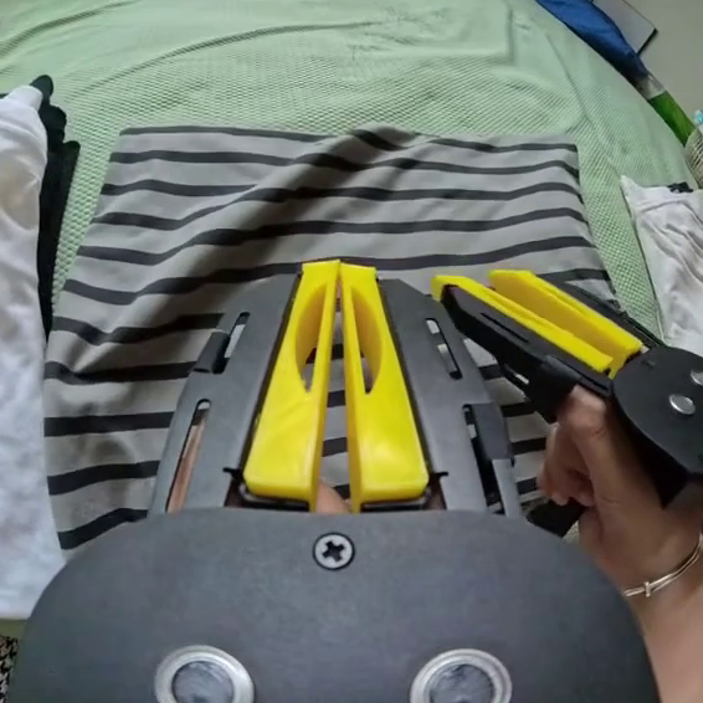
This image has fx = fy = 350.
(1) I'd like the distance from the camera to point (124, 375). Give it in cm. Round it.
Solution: about 26 cm
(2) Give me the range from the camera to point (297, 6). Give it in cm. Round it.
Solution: about 48 cm
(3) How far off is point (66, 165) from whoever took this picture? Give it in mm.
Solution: about 273 mm
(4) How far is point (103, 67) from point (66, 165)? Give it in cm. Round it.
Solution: about 24 cm
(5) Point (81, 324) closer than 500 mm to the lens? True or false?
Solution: true
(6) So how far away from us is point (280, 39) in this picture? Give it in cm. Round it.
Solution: about 42 cm
